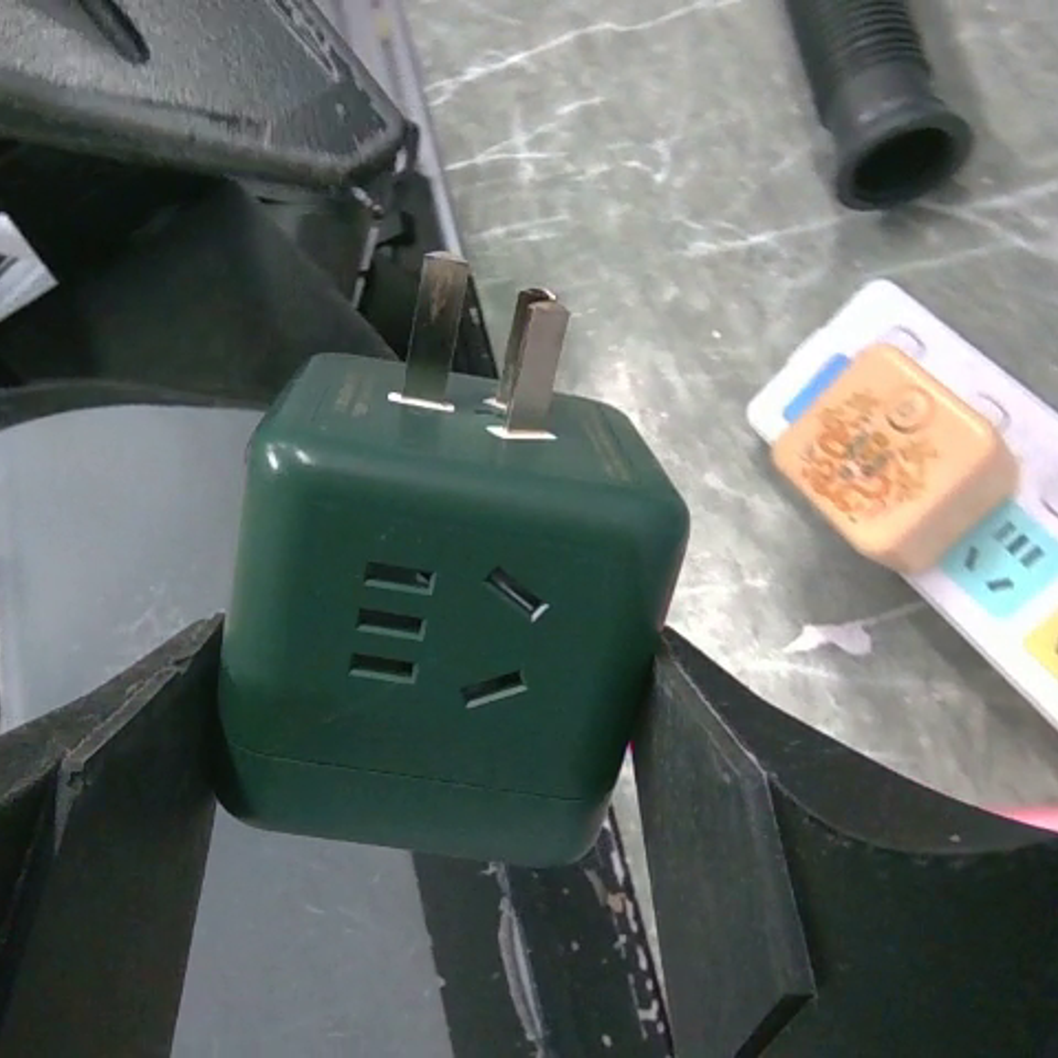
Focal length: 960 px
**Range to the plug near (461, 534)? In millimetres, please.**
From the lens, the plug near (461, 534) is about 114mm away.

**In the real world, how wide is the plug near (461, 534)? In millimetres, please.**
The breadth of the plug near (461, 534) is about 54mm.

